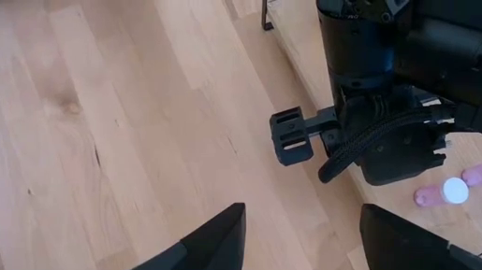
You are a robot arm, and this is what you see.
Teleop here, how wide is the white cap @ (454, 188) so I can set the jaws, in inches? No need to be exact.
1

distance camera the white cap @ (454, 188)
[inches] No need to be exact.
12

